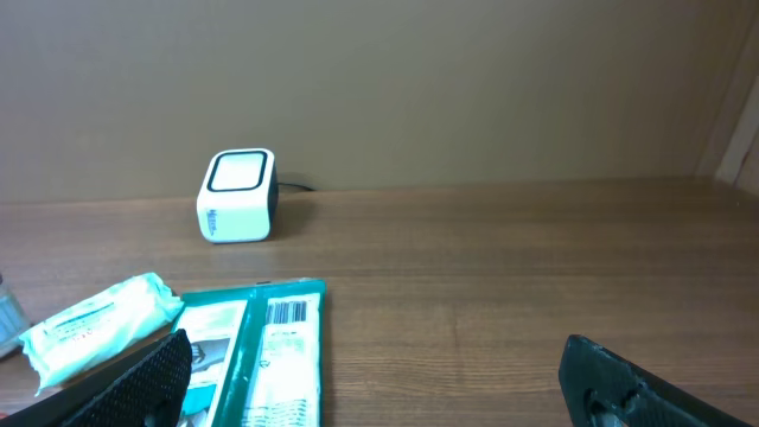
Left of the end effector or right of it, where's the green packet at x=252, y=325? Left.
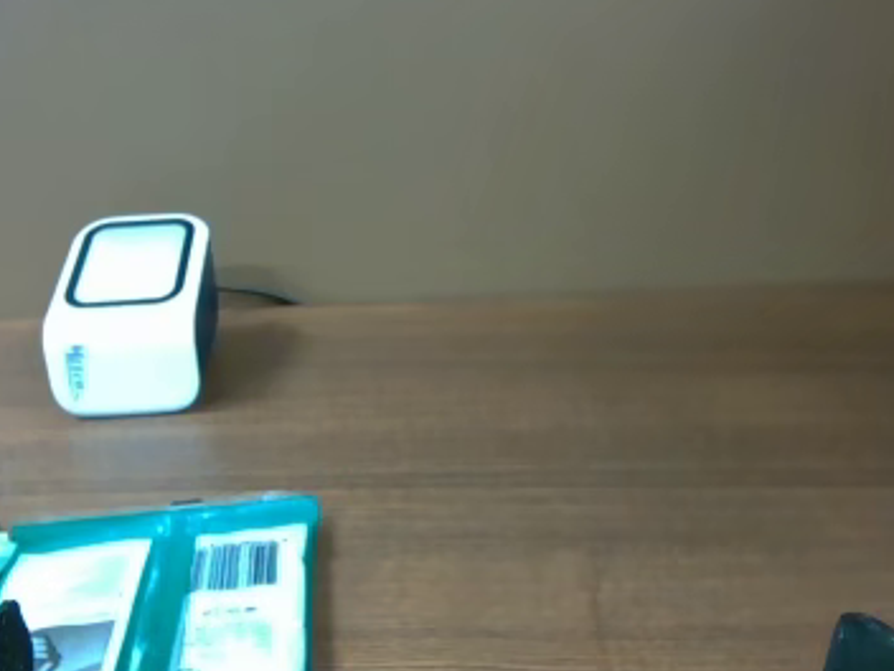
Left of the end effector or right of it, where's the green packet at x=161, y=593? Left.
